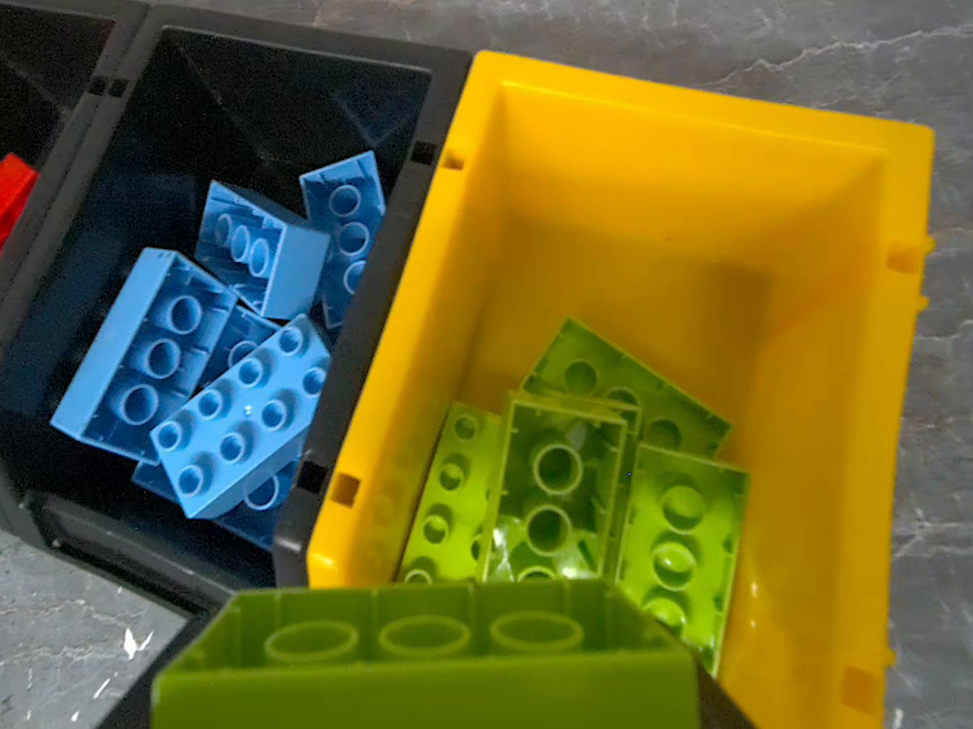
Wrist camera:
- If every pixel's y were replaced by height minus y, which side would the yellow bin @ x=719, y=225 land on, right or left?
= right
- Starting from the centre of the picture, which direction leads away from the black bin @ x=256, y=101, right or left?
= right
